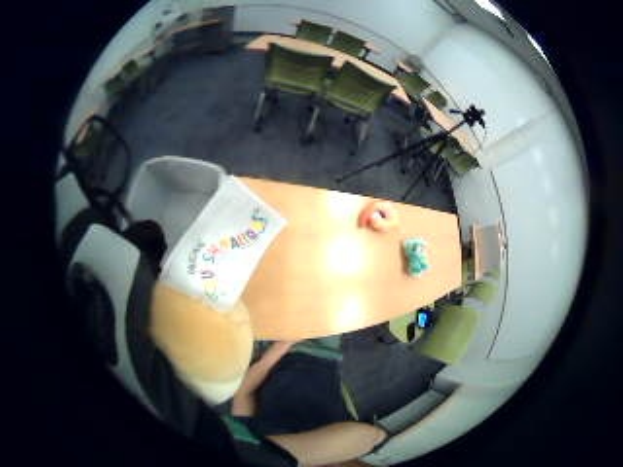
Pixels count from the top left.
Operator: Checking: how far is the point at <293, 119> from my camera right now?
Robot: 140.6 cm
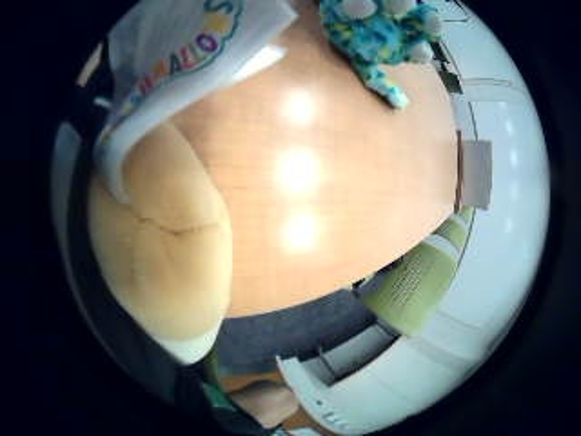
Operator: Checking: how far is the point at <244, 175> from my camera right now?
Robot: 6.9 cm
